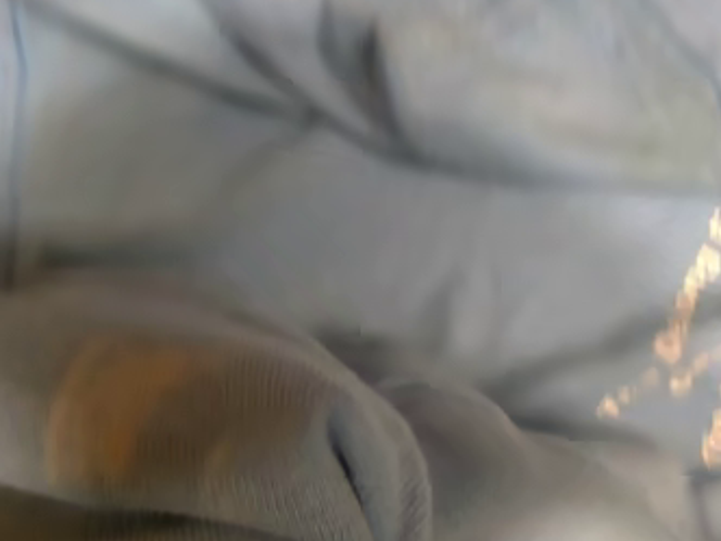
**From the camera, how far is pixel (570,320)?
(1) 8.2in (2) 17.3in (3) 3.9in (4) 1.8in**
(1) 8.2in

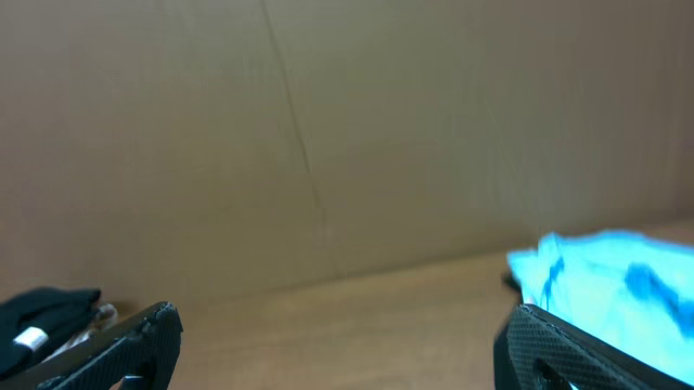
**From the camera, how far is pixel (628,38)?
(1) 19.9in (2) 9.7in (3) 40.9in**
(1) 19.9in

